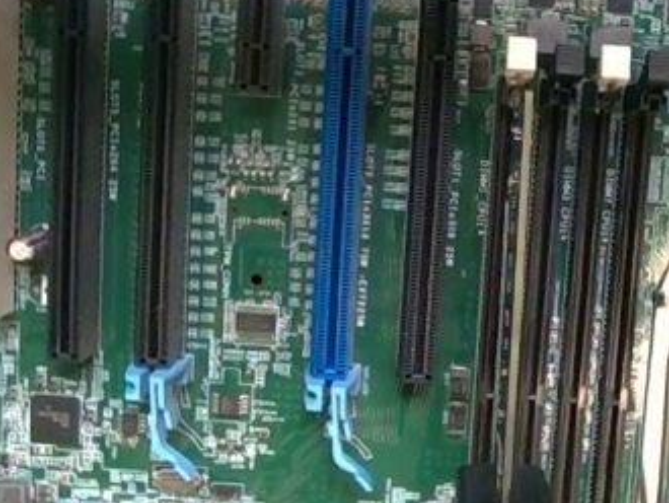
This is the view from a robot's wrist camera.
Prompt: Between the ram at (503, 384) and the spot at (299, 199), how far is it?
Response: 7 cm

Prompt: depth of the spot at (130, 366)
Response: 20 cm

